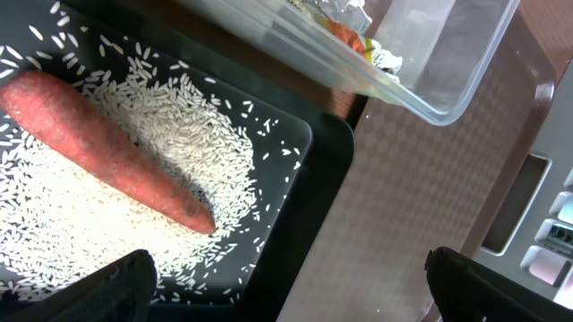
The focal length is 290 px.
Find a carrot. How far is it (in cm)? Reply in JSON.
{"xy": [50, 110], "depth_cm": 12.6}
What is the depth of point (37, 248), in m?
0.163
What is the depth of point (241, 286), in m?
0.242
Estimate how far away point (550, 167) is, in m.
0.387
